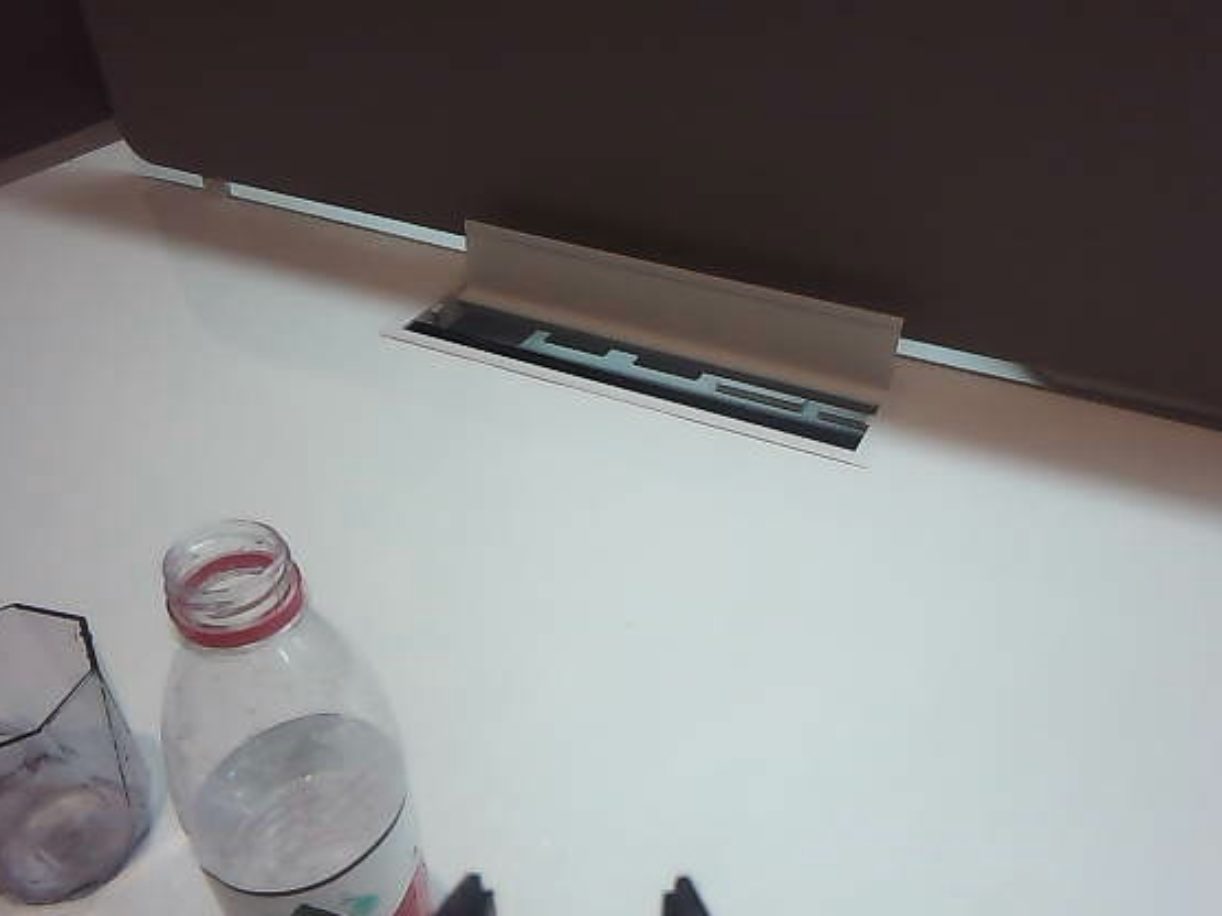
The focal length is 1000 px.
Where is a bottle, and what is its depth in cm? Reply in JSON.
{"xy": [287, 769], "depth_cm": 27.1}
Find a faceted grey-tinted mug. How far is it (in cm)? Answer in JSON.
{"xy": [51, 769], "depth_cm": 37.8}
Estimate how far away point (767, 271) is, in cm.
76.7
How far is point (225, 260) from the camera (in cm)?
89.0
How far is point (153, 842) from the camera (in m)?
0.44
